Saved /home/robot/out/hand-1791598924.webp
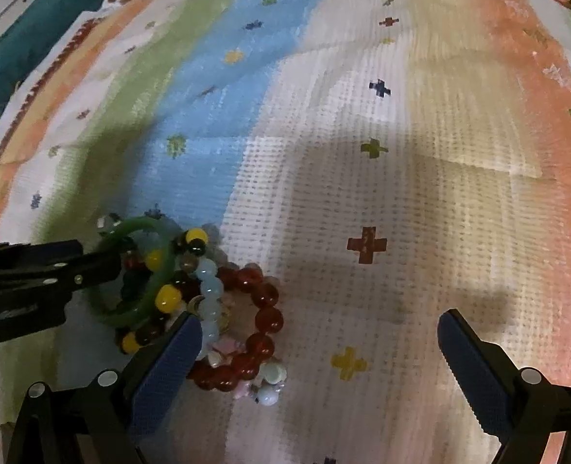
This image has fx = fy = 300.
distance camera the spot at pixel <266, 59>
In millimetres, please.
229

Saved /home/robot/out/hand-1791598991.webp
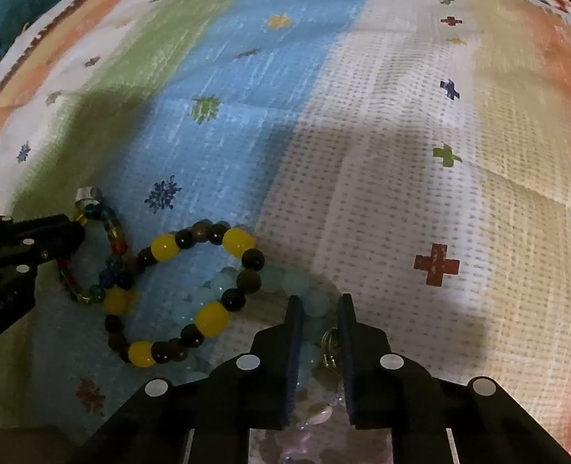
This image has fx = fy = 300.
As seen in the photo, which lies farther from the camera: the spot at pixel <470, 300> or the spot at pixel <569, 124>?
spot at pixel <569, 124>

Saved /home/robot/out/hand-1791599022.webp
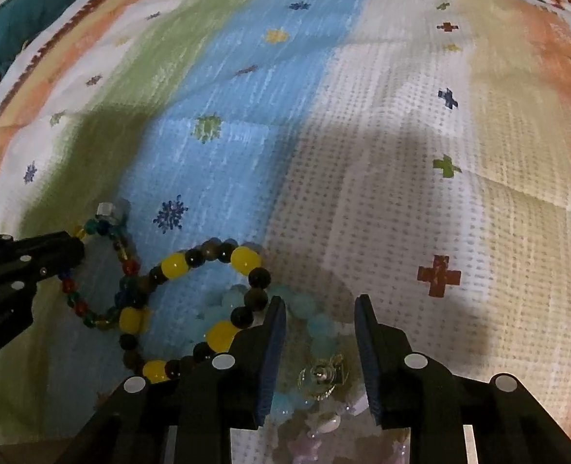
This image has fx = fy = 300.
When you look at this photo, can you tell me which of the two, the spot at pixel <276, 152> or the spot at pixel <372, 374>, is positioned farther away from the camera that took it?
spot at pixel <276, 152>

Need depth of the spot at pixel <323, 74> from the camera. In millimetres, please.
178

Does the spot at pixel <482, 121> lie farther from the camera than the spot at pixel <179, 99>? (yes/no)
No

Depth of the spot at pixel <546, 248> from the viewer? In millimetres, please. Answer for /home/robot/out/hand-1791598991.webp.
112

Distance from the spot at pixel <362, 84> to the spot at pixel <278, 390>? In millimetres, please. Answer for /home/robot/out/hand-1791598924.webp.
199

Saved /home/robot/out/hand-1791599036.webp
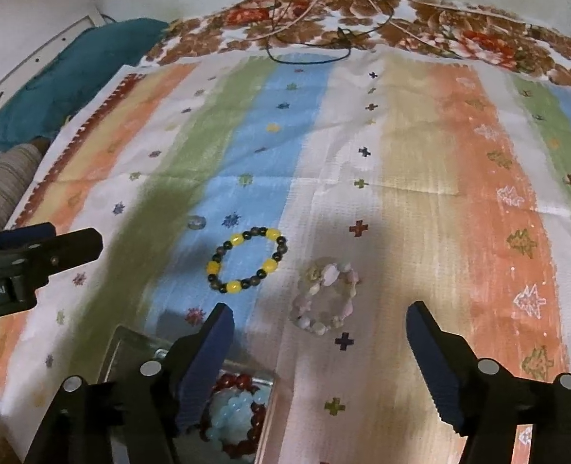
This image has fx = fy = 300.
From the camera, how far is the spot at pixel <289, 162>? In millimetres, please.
369

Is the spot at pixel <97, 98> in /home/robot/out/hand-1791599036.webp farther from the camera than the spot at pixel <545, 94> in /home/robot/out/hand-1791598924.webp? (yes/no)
Yes

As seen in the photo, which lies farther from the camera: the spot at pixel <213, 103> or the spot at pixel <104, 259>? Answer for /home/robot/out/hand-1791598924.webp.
spot at pixel <213, 103>

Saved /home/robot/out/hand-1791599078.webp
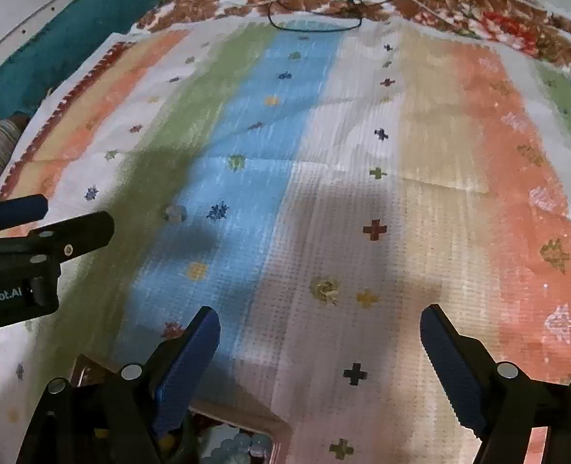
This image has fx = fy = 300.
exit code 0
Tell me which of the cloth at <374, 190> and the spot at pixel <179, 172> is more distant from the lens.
spot at pixel <179, 172>

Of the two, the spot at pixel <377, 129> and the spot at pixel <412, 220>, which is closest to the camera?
spot at pixel <412, 220>

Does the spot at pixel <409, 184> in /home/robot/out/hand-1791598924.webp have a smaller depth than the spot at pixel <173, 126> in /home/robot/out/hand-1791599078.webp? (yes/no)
Yes

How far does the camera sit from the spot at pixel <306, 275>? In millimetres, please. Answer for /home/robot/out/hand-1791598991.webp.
126

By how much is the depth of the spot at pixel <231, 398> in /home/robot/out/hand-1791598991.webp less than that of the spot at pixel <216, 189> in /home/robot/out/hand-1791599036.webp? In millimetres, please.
304

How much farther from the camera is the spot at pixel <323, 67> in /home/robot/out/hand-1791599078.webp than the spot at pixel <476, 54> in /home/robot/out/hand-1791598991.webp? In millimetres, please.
211

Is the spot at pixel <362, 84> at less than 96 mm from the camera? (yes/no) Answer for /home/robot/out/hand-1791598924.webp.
No

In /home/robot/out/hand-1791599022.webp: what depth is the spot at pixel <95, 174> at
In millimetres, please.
182

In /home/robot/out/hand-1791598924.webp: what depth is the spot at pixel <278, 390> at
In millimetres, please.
129

